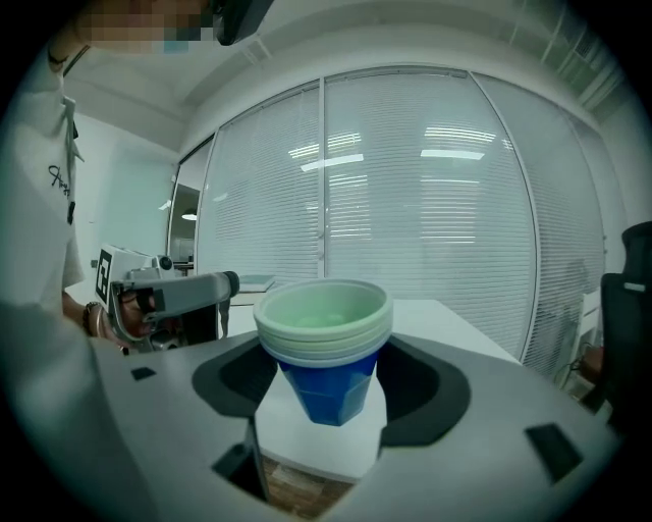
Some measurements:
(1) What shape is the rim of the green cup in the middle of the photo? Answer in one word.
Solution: Round
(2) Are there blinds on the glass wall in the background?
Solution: Yes, there are
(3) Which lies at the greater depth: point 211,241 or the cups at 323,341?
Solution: point 211,241
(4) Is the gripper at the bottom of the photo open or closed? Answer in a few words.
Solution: Open, around the cups
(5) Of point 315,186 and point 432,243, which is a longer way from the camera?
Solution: point 315,186
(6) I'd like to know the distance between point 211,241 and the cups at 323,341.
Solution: 1286 mm
